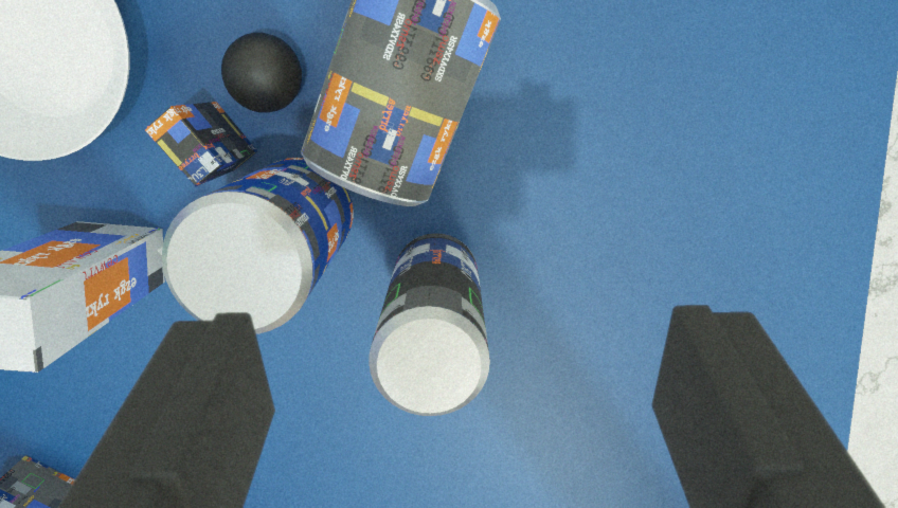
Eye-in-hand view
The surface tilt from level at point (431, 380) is 0°.
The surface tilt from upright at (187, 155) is 90°.
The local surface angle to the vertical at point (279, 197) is 0°.
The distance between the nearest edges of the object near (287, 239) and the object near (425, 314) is 0.03 m.
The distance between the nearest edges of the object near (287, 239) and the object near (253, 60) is 0.03 m.
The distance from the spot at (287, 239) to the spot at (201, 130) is 0.10 m.
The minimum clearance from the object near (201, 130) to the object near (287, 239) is 0.01 m.
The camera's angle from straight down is 16°.
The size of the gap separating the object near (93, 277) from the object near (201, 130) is 0.06 m.
